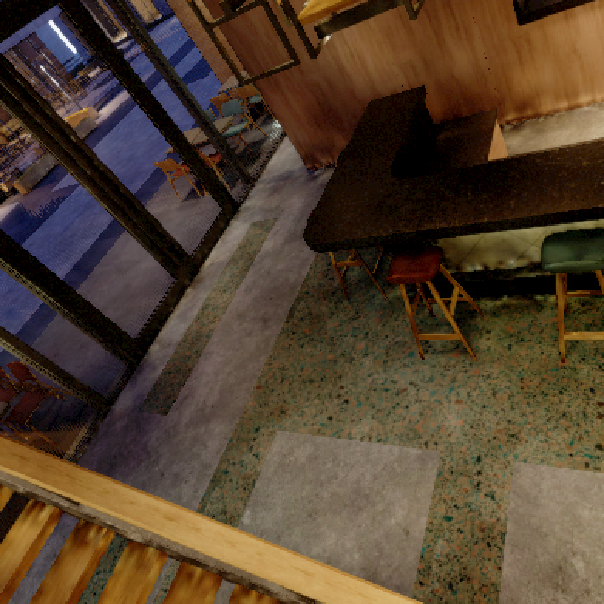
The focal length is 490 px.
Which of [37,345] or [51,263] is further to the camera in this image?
[51,263]

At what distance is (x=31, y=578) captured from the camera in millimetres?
4862

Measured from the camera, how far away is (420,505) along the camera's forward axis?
11.0ft

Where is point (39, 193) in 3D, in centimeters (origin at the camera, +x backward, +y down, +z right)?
(-1706, -370, -876)

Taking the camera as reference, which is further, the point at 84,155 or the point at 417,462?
the point at 84,155

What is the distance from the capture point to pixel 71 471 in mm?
1833

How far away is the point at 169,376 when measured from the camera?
19.0ft

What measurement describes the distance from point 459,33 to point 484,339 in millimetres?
3299

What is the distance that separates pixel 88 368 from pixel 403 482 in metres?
4.84

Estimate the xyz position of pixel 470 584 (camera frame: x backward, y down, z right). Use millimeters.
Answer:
(-2926, 1625, 987)

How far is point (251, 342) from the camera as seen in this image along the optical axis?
541cm

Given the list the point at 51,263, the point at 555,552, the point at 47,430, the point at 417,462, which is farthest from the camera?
the point at 51,263

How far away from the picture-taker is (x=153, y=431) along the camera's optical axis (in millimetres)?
5295

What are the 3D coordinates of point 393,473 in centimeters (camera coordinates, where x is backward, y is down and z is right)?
(-361, 122, 67)

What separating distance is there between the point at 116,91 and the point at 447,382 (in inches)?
968

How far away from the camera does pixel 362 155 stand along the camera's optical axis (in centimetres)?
431

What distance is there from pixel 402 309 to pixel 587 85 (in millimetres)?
3131

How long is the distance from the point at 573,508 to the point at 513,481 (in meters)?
0.37

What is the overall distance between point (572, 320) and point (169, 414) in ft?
13.0

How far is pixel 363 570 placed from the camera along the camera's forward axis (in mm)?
3301

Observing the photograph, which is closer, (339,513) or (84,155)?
(339,513)

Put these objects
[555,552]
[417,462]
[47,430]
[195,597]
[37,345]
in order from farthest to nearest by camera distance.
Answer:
1. [37,345]
2. [47,430]
3. [417,462]
4. [555,552]
5. [195,597]

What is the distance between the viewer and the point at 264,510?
3.99 m
